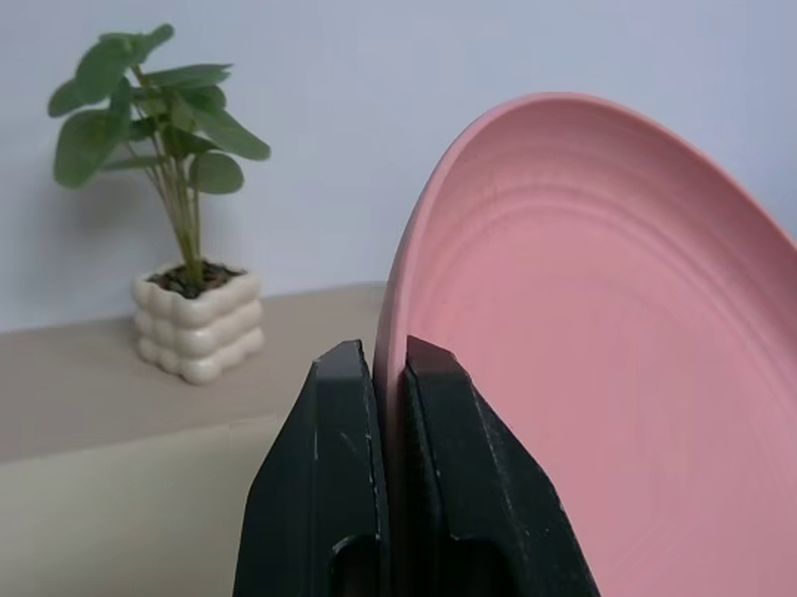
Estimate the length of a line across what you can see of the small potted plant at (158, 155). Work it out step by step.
Physical size ≈ 28.0 cm
Opposite edges: (101, 36), (252, 351)
Size in pixels = sqrt((252 - 101)^2 + (351 - 36)^2) = 349 px
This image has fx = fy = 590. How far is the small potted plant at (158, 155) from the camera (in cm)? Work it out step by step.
Depth = focal length * physical size / size in pixels = 590 * 28.0 / 349 = 47.3 cm
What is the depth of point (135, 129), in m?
0.450
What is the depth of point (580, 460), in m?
0.139
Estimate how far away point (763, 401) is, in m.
0.186
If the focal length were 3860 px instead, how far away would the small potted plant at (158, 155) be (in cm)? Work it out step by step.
Depth = focal length * physical size / size in pixels = 3860 * 28.0 / 349 = 309.7 cm
